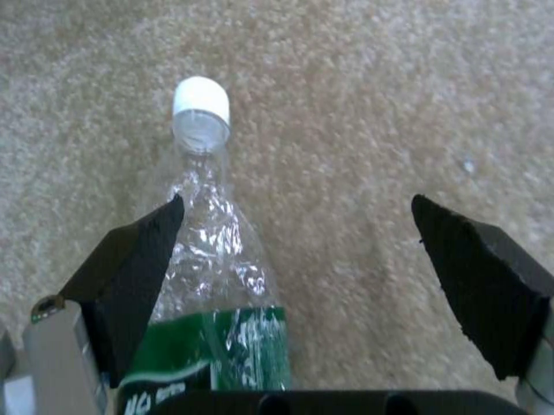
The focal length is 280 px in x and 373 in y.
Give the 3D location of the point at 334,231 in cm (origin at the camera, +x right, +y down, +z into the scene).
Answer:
(2.9, 0.9, 14.3)

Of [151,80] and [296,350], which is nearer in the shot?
[296,350]

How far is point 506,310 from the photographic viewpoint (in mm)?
77

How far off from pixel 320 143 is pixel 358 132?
0.021 metres

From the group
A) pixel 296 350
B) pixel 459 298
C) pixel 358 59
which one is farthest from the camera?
pixel 358 59

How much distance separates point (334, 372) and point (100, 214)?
0.464 feet

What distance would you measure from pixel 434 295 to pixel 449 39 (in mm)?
117

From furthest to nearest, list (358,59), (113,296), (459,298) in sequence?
1. (358,59)
2. (459,298)
3. (113,296)

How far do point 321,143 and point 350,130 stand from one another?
1.7 centimetres

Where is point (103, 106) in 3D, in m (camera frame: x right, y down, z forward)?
(-0.114, -0.049, 0.181)

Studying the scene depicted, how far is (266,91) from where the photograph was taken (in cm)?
17.1

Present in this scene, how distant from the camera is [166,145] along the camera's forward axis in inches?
6.55

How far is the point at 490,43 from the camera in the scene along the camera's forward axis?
0.163 m

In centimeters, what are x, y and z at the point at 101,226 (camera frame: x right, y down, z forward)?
(-9.9, 0.8, 15.6)

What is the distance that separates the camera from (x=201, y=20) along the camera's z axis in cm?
19.3

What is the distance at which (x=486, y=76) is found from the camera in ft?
0.515

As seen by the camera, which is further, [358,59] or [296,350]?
[358,59]

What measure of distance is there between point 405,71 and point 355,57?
0.099 feet

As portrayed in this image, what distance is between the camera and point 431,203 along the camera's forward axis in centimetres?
10.9

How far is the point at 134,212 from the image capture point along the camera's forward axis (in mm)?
157

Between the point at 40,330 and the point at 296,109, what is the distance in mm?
136

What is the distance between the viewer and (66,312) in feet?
0.215

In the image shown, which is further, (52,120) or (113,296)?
(52,120)
